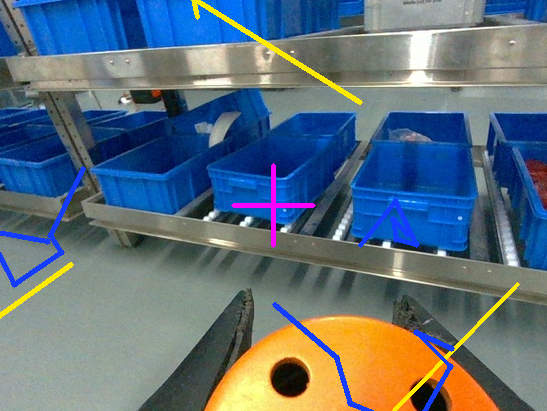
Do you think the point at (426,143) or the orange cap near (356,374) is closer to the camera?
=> the orange cap near (356,374)
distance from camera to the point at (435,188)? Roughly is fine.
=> 1.4 m
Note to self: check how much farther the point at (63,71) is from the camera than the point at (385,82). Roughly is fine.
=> 0.4 m
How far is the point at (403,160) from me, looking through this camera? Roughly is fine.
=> 1.4 m
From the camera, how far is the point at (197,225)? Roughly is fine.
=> 1.3 m
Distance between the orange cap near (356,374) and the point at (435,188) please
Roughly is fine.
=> 1.4 m
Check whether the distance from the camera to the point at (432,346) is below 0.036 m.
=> no
